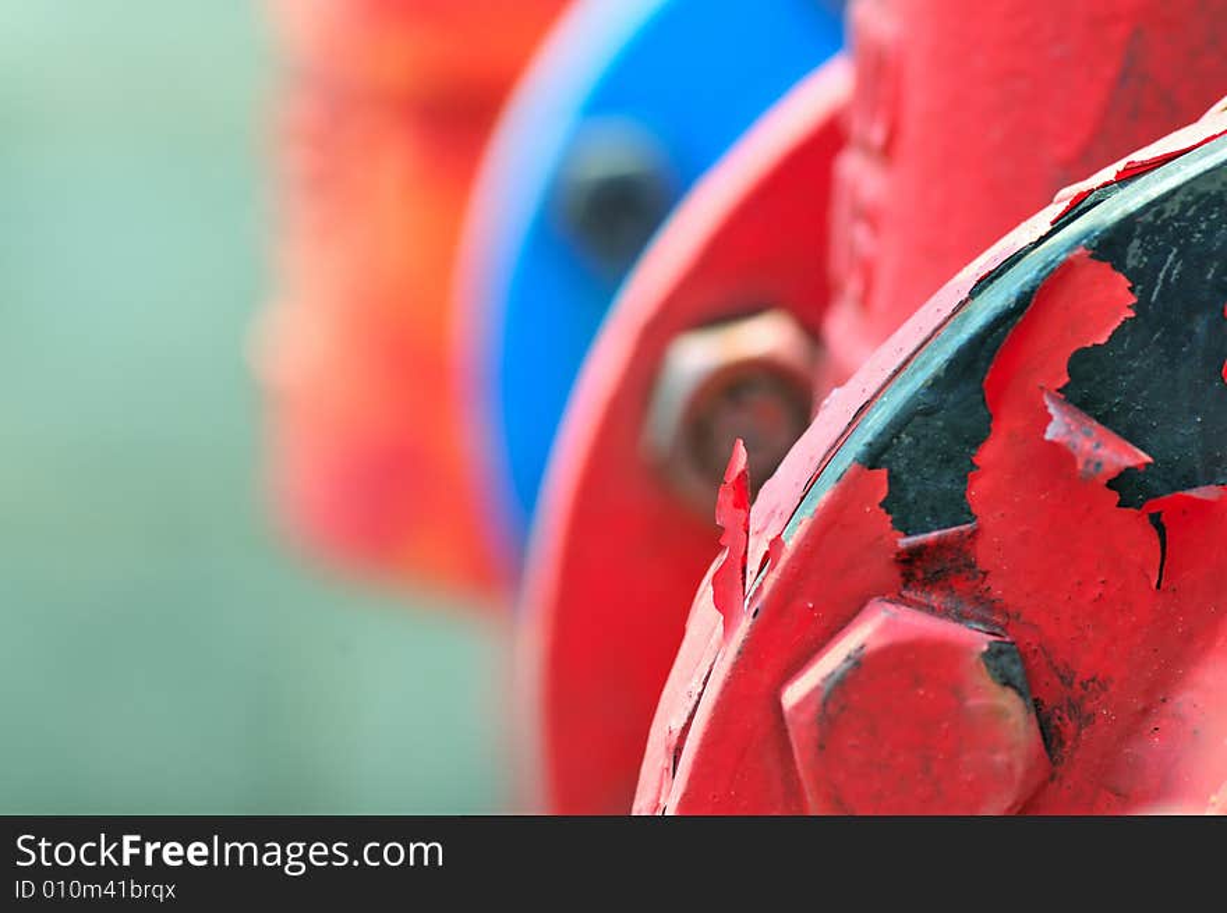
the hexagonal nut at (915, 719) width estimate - 2.6 centimeters.
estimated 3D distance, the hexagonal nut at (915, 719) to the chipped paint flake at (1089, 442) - 3.2 centimeters.
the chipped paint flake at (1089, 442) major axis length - 1.1 centimeters.
